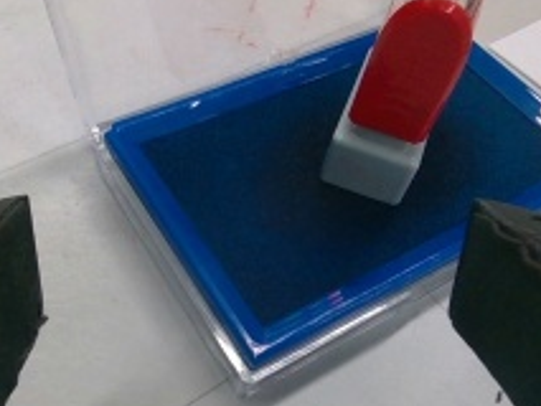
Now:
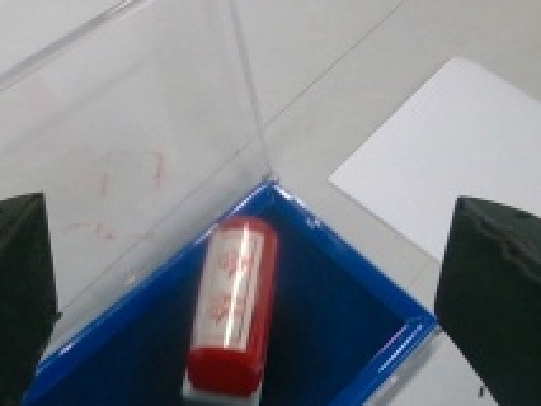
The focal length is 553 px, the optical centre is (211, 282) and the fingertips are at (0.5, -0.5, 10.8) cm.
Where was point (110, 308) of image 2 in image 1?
[251, 77]
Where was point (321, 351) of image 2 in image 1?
[478, 165]
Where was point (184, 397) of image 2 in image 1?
[333, 148]
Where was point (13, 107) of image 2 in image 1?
out of view
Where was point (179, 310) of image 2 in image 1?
[323, 98]
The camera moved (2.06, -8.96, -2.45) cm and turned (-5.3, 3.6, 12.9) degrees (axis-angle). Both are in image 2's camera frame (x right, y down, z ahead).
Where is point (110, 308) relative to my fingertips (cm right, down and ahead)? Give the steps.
Match in image 1: (251, 77)
Lens distortion: small
With the camera's turn undone = (251, 77) rotated by (5.3, -3.6, -12.9) degrees = (163, 17)
Disparity in y = 17 − 308 = -291 px
Pixels from centre = 17 − 282 = -265 px
Depth = (focal length × move down − pixels from centre × move ahead) / disparity = (553 × (-8.96) − (-265) × (-2.45)) / (-291) = (-4954.88 − 649.25) / (-291) = -5604.13 / (-291) = 19.3 cm
Right of the camera = (x − centre x) × depth / focal length = (110 − 211) × 19.3 / 553 = -3.5 cm
Down from the camera = (y − centre y) × depth / focal length = (308 − 282) × 19.3 / 553 = 0.9 cm
From the fingertips = (right, down, depth) − fingertips = (-3.5, 0.9, 19.3) − (0.5, -0.5, 10.8) = (-4.0, 1.4, 8.5) cm
Is that point where the fingertips would close? no
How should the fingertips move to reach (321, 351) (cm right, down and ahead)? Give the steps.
Match in image 1: (478, 165)
Lens distortion: small
With the camera's turn undone = (478, 165) rotated by (5.3, -3.6, -12.9) degrees = (405, 61)
Disparity in y = 61 − 351 = -290 px
Pixels from centre = 61 − 282 = -221 px
Depth = (focal length × move down − pixels from centre × move ahead) / disparity = (553 × (-8.96) − (-221) × (-2.45)) / (-290) = (-4954.88 − 541.45) / (-290) = -5496.33 / (-290) = 19.0 cm
Right of the camera = (x − centre x) × depth / focal length = (321 − 211) × 19.0 / 553 = 3.8 cm
Down from the camera = (y − centre y) × depth / focal length = (351 − 282) × 19.0 / 553 = 2.4 cm
From the fingertips = (right, down, depth) − fingertips = (3.8, 2.4, 19.0) − (0.5, -0.5, 10.8) = (3.3, 2.9, 8.2) cm
Is that point where the fingertips would close? no
